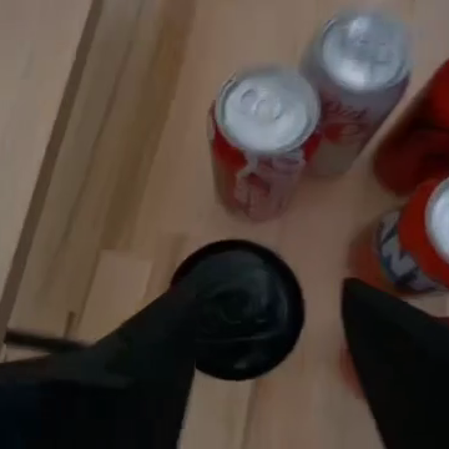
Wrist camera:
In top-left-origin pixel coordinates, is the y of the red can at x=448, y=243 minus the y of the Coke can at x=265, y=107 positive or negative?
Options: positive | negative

positive

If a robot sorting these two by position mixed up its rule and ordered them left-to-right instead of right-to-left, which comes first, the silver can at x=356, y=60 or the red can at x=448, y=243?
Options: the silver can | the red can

the silver can

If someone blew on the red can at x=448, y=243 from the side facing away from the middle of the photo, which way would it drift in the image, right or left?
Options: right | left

left

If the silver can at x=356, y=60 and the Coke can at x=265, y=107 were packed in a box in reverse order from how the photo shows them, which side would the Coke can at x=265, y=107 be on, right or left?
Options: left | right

right

